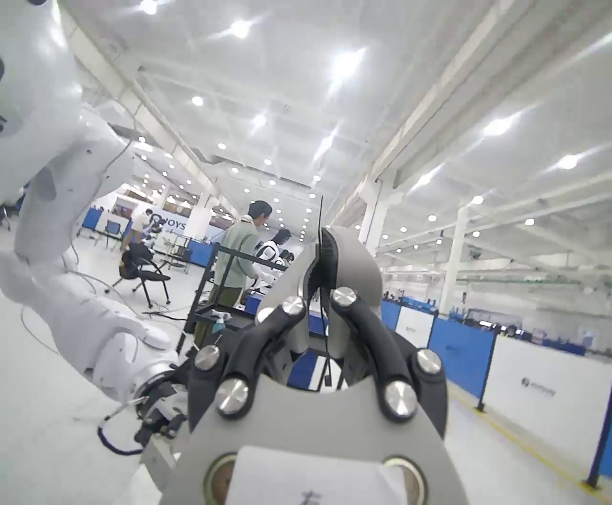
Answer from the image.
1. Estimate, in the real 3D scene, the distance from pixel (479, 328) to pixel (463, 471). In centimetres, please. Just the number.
256.0
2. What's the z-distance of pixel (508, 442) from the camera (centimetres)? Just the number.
228.3
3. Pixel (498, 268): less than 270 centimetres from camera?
Nope.
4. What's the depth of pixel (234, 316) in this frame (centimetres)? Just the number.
136.6
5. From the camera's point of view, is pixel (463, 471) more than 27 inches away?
Yep.
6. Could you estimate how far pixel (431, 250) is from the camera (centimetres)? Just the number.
616.5
